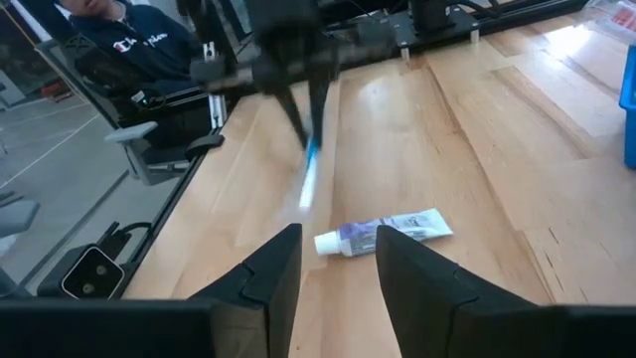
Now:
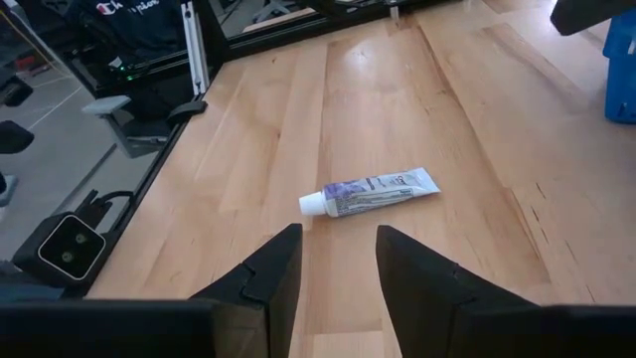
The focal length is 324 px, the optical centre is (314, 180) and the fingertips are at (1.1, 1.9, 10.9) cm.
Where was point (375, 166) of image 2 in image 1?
[388, 206]
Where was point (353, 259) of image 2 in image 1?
[366, 297]
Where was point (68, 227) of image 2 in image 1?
[90, 259]
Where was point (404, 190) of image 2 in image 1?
[418, 231]
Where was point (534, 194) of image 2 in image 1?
[546, 239]
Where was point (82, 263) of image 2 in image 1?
[101, 294]
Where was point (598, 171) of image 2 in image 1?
[613, 217]
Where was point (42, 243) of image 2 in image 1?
[66, 274]
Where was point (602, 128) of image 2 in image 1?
[616, 174]
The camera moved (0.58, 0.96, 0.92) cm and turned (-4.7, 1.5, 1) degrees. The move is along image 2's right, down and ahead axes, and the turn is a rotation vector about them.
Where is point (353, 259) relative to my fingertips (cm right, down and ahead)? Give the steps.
Same point in image 1: (366, 297)
Lens distortion: small
Without the rotation = (366, 297) rotated by (4.7, -1.5, -1) degrees = (358, 267)
Disparity in y = 267 - 259 = 8 px, too small to triangulate
Estimated depth ≈ 21.6 cm
Right of the camera = (x - centre x) · depth / focal length = (353 - 314) · 21.6 / 324 = 2.6 cm
Down from the camera = (y - centre y) · depth / focal length = (259 - 180) · 21.6 / 324 = 5.3 cm
From the fingertips = (right, down, depth) - fingertips = (2.6, 5.3, 21.6) - (1.1, 1.9, 10.9) = (1.5, 3.4, 10.7) cm
Between the fingers? no
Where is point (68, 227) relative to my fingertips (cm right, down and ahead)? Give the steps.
Same point in image 1: (90, 259)
Lens distortion: small, but the shift is too small to rely on once the turn is undone
Estimated depth ≈ 26.2 cm
Right of the camera ≈ -20.2 cm
Down from the camera ≈ 3.8 cm
From the fingertips = (right, down, depth) - fingertips = (-20.2, 3.8, 26.2) - (1.1, 1.9, 10.9) = (-21.3, 1.9, 15.3) cm
Between the fingers? no
